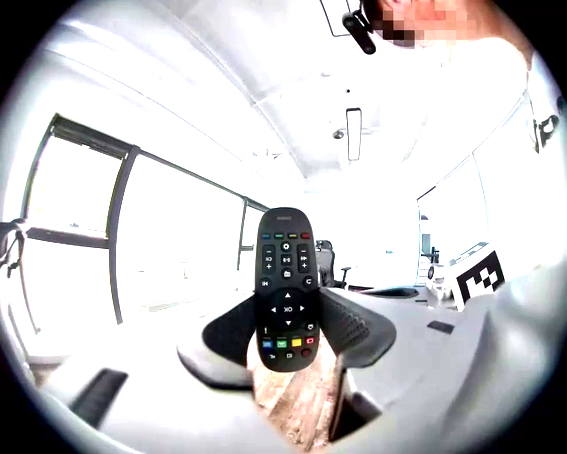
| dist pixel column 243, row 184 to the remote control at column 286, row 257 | 1.88 meters |
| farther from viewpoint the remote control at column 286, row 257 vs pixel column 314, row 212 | Pixel column 314, row 212 |
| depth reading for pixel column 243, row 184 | 1.78 meters |
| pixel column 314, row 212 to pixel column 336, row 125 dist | 2.14 meters |
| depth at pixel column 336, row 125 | 2.06 meters |
